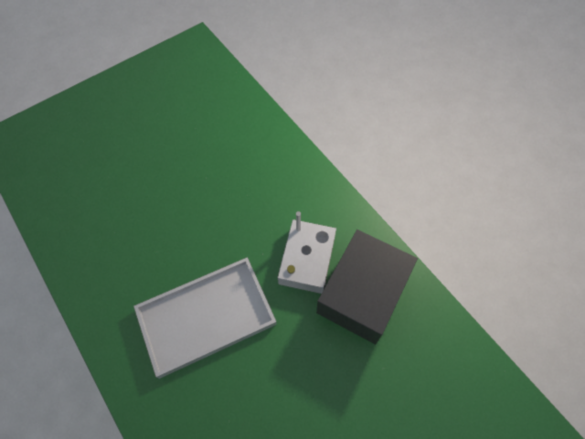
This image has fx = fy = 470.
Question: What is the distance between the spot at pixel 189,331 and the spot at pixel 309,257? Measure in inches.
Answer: 9.4

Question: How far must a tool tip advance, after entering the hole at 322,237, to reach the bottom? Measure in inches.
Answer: 0.7

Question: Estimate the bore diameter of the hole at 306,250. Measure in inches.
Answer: 0.7

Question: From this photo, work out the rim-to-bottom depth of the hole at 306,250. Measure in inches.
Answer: 1.0

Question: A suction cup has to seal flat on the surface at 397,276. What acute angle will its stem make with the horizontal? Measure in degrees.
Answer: 90

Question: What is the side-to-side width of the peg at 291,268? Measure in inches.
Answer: 0.6

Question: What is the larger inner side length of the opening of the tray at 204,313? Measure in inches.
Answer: 7.8

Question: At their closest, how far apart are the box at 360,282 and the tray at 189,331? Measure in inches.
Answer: 2.8

